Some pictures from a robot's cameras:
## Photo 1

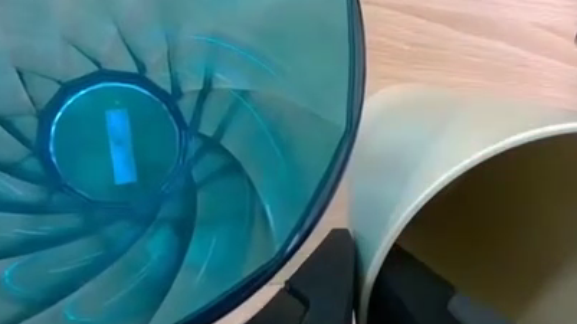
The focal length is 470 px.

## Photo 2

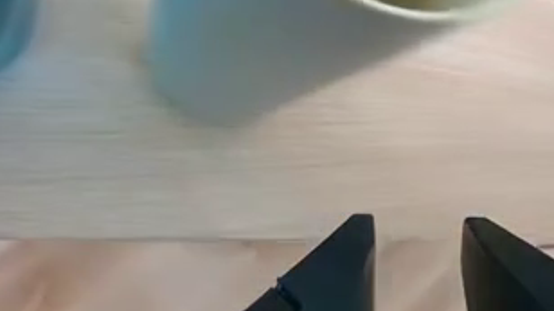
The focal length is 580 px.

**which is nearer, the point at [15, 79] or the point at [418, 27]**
The point at [418, 27].

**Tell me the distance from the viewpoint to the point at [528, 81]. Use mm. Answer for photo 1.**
279 millimeters.

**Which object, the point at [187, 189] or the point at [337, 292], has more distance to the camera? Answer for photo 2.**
The point at [187, 189].

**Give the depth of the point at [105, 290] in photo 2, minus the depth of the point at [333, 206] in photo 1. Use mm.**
94 millimeters.

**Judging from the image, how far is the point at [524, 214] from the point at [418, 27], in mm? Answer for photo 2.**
184 millimeters.

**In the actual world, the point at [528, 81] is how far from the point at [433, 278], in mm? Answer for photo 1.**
246 millimeters.

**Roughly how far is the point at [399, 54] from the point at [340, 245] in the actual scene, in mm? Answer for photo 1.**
183 millimeters.

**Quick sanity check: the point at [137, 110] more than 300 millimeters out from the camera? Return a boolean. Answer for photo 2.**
False

